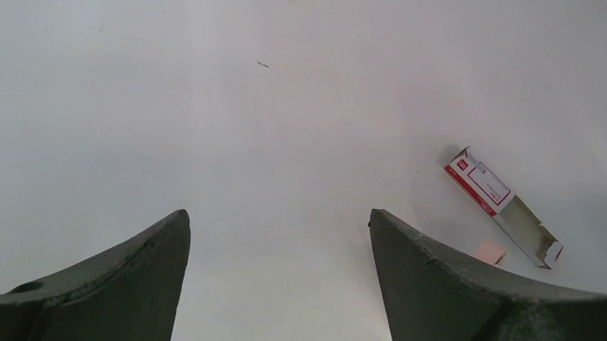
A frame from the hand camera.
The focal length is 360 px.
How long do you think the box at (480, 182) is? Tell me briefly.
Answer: Lengthwise, the box at (480, 182) comes in at around 14.0cm.
